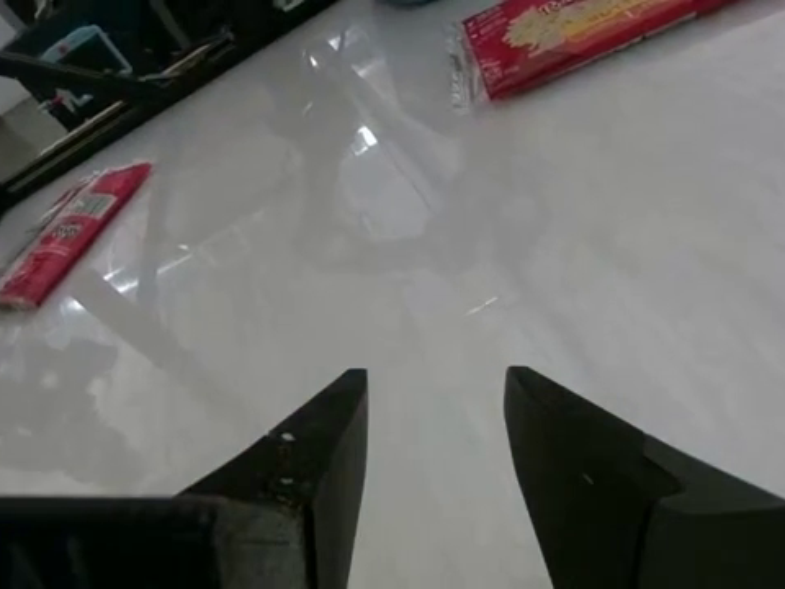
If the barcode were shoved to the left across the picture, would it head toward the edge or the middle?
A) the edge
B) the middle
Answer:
A)
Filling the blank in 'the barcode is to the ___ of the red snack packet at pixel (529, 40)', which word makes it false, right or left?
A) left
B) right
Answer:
B)
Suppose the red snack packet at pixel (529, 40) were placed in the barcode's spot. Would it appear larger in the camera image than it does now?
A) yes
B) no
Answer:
B)
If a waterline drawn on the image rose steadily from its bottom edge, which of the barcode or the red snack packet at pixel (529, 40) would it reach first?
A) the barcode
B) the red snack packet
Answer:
A)
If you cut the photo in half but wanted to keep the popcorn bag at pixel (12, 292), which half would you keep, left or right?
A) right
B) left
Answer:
B)
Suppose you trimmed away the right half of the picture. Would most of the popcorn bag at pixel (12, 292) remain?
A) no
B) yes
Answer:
B)
